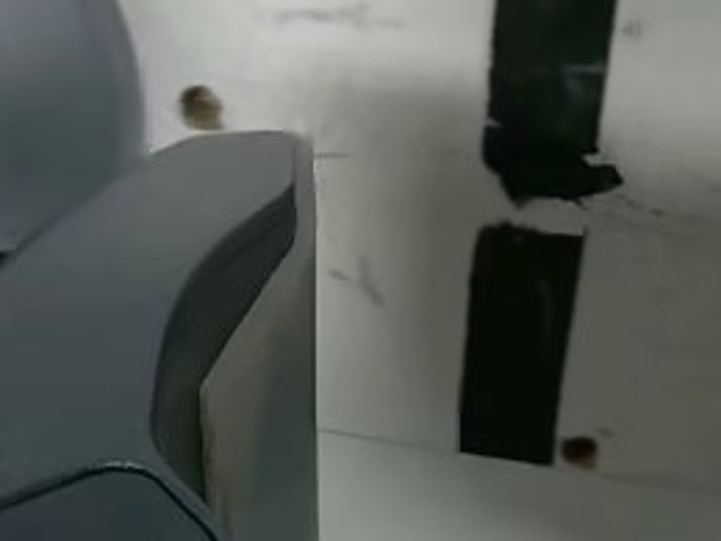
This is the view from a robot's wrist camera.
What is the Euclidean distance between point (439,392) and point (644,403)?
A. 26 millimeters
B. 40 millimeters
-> B.
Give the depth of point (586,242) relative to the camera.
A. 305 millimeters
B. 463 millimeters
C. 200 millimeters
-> C.
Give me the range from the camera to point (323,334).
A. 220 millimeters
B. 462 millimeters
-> A.
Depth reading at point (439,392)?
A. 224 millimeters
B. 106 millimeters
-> A.
